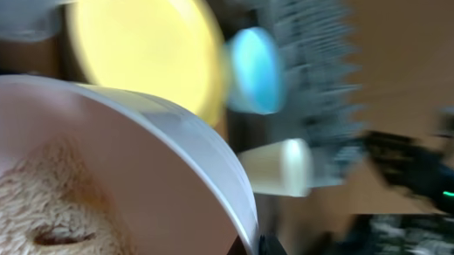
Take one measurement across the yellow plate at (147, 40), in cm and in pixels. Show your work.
Physical size ≈ 17.7 cm
Opposite edges: (69, 11), (225, 65)
Apparent size = √((225 - 69)² + (65 - 11)²) = 165 px
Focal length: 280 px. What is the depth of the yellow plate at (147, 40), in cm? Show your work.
Depth = focal length × physical size / apparent size = 280 × 17.7 / 165 = 30.0 cm
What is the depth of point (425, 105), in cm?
85.8
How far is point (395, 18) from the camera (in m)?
0.865
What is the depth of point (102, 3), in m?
0.246
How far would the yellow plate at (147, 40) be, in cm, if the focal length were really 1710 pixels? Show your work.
Depth = focal length × physical size / apparent size = 1710 × 17.7 / 165 = 183.4 cm
